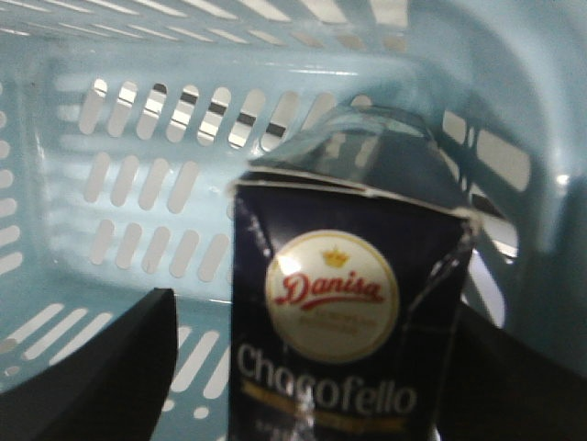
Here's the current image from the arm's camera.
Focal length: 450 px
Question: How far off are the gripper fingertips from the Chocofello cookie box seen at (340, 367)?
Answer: 1.7 inches away.

